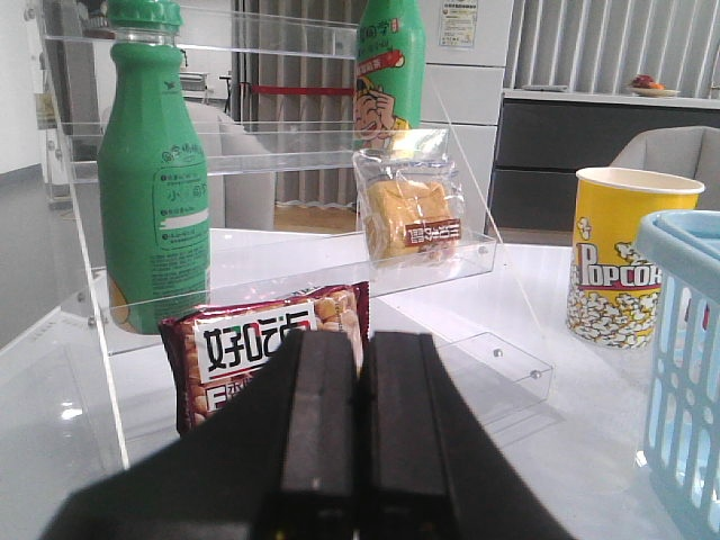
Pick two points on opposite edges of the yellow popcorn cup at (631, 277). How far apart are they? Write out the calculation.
True span ≈ 19.4 cm
Opposite edges: (625, 347), (641, 170)
Span in pixels = sqrt((641 - 625)^2 + (347 - 170)^2) = 178 px
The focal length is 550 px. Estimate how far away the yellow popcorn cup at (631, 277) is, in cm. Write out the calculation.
Depth = focal length * true span / span in pixels = 550 * 19.4 / 178 = 59.9 cm
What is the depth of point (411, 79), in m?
0.500
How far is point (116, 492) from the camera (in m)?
0.063
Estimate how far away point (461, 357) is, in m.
0.560
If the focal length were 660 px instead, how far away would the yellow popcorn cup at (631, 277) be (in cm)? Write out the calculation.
Depth = focal length * true span / span in pixels = 660 * 19.4 / 178 = 71.9 cm
